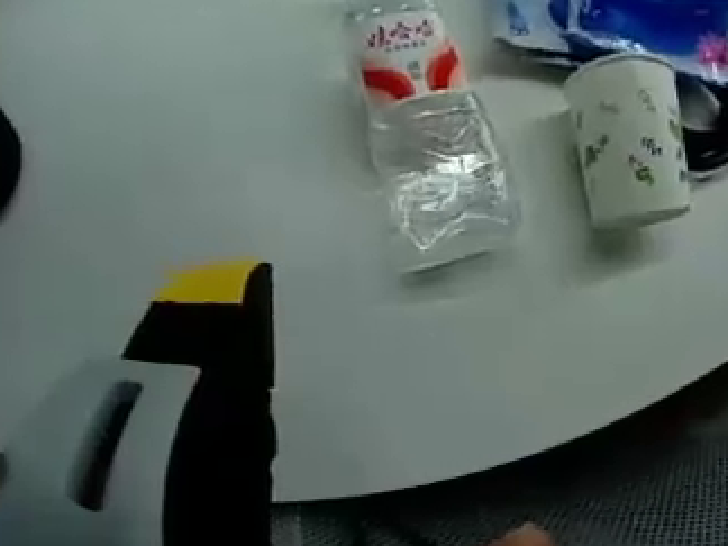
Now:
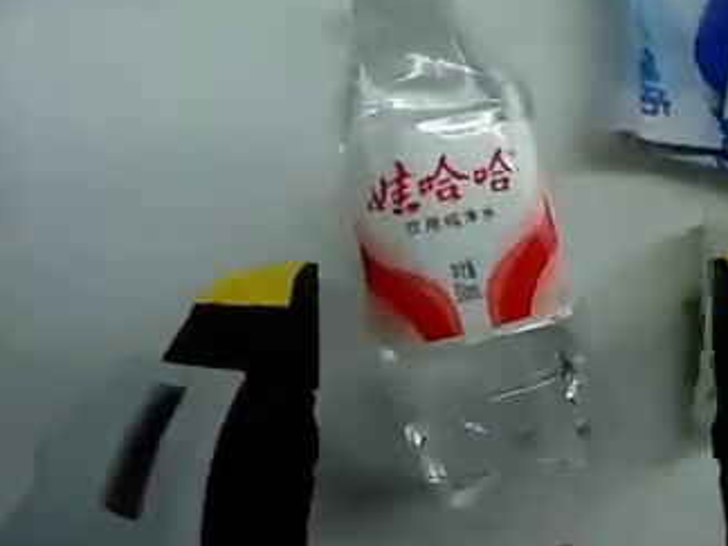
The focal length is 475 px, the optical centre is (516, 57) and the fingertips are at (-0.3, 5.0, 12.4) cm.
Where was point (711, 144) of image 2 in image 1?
[560, 50]
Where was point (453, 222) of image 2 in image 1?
[406, 46]
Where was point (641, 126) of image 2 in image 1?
[509, 37]
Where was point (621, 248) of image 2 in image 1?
[516, 118]
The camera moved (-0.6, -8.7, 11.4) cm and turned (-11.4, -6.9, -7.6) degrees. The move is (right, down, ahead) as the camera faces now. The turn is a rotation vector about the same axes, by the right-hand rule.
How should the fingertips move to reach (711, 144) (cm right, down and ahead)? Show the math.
In image 1: (560, 50)
Lens distortion: noticeable, but triangulation still works here
Without the rotation = (560, 50) rotated by (11.4, 6.9, 7.6) degrees = (627, -37)
Shift in y = -37 − 144 = -181 px
Pixels from centre = -37 − 57 = -94 px
Depth = (focal length × move down − pixels from centre × move ahead) ÷ shift = (475 × (-8.7) − (-94) × 11.4) ÷ (-181) = (-4132.5 − (-1071.6)) ÷ (-181) = -3060.9 ÷ (-181) = 16.9 cm
Right of the camera ≈ 7.5 cm
Down from the camera ≈ 3.3 cm
From the fingertips = (right, down, depth) − fingertips = (7.5, 3.3, 16.9) − (-0.3, 5.0, 12.4) = (7.8, -1.7, 4.5) cm
Between the fingers? no
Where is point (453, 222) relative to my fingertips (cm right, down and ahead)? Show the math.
In image 1: (406, 46)
Lens distortion: small
Without the rotation = (406, 46) rotated by (11.4, 6.9, 7.6) degrees = (472, -60)
Shift in y = -60 − 222 = -282 px
Pixels from centre = -60 − 57 = -117 px
Depth = (focal length × move down − pixels from centre × move ahead) ÷ shift = (475 × (-8.7) − (-117) × 11.4) ÷ (-282) = (-4132.5 − (-1333.8)) ÷ (-282) = -2798.7 ÷ (-282) = 9.9 cm
Right of the camera ≈ -1.4 cm
Down from the camera ≈ 3.6 cm
From the fingertips = (right, down, depth) − fingertips = (-1.4, 3.6, 9.9) − (-0.3, 5.0, 12.4) = (-1.1, -1.4, -2.5) cm
Between the fingers? maybe
